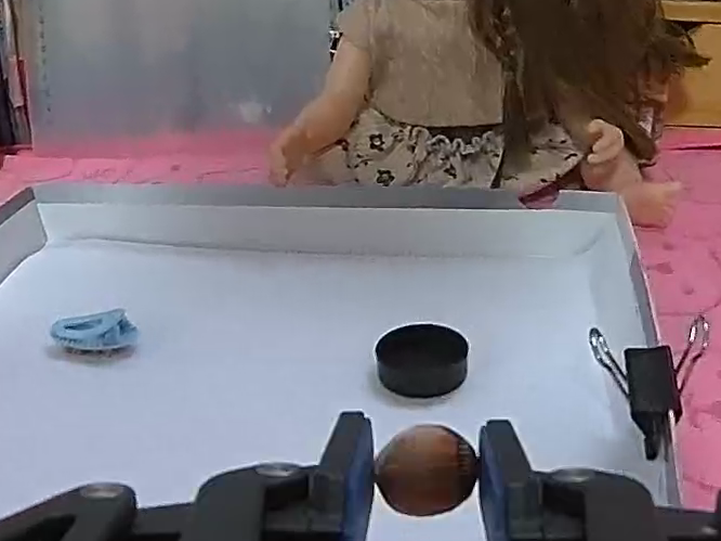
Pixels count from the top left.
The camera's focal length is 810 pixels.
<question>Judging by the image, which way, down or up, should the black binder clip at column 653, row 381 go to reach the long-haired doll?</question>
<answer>up</answer>
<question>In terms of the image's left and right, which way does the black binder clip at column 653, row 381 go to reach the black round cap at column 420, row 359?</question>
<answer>left</answer>
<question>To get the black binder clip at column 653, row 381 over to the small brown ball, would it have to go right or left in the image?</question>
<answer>left</answer>
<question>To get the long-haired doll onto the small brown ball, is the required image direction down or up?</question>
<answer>down</answer>
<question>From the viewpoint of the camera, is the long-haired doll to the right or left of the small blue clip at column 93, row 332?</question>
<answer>right</answer>
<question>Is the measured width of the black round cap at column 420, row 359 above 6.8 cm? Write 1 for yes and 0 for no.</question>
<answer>0</answer>
